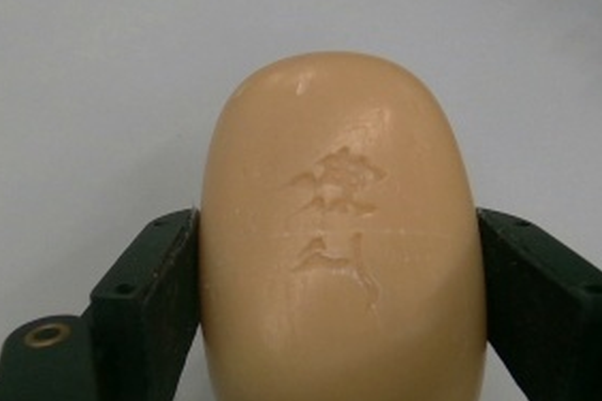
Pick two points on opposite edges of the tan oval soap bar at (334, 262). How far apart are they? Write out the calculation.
True span ≈ 5.2 cm
Endpoints: (201, 268), (478, 257)
Span in the image = √((478 − 201)² + (268 − 257)²) = 277 px
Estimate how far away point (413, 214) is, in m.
0.083
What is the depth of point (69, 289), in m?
0.151
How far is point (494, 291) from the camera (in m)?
0.087
